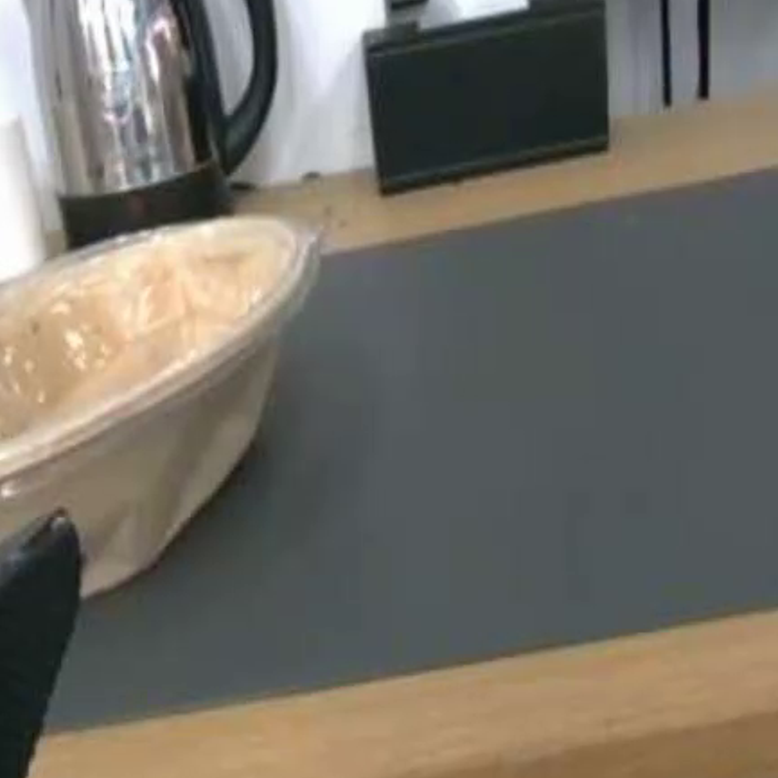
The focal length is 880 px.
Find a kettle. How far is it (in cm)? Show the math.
Location: (144, 141)
Edges: (34, 58), (274, 21)
Apparent size = √((274 - 34)² + (58 - 21)²) = 243 px
Physical size ≈ 20.1 cm
Distance = focal length · physical size / apparent size = 880 · 20.1 / 243 = 72.8 cm
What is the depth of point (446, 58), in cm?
71.2
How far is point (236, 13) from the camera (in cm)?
80.6
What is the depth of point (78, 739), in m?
0.261
